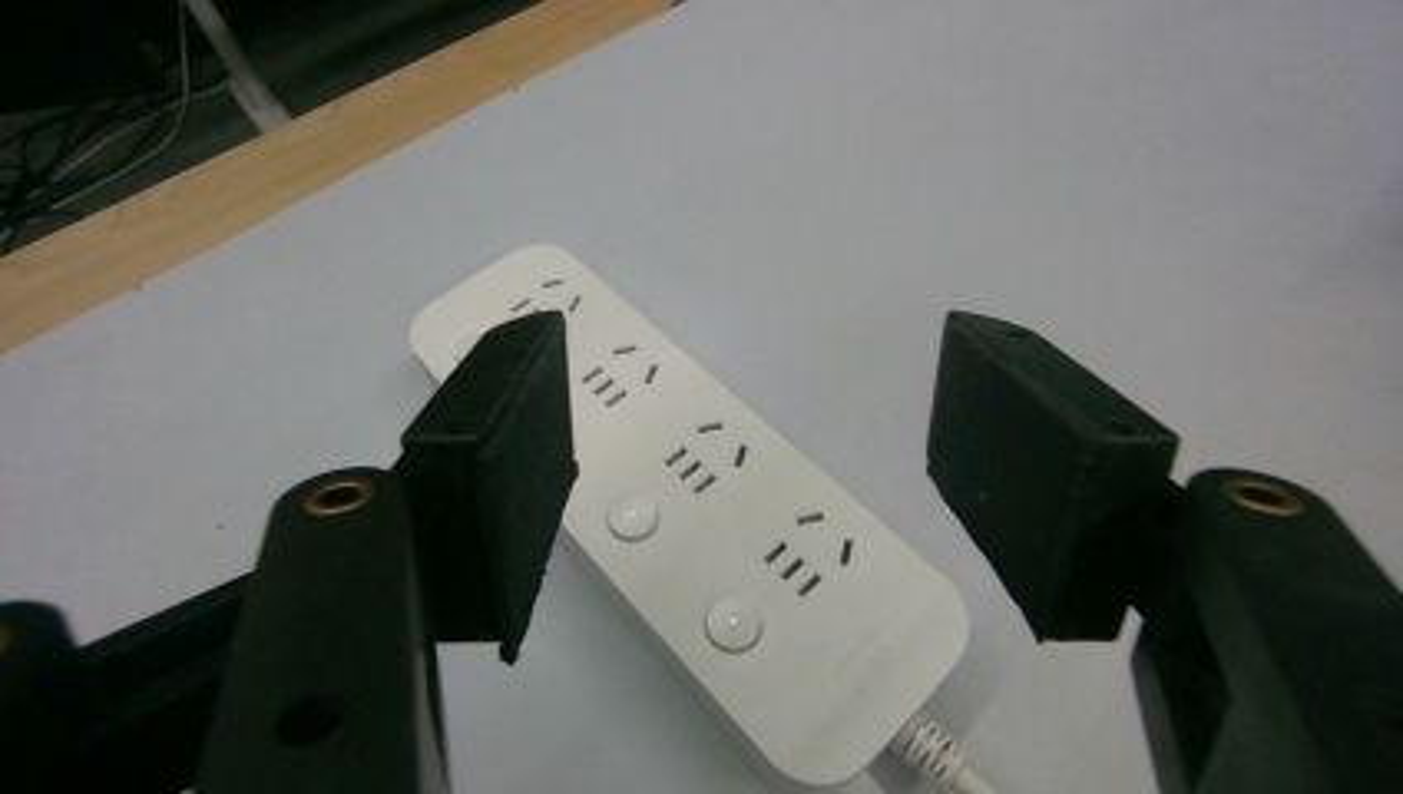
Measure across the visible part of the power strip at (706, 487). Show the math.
True size: about 6.8 cm
Edge pixels: (600, 578), (774, 430)
Size in the image = sqrt((774 - 600)^2 + (578 - 430)^2) = 228 px
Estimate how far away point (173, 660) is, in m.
0.068
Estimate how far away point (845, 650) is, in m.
0.185
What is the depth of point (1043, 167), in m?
0.328
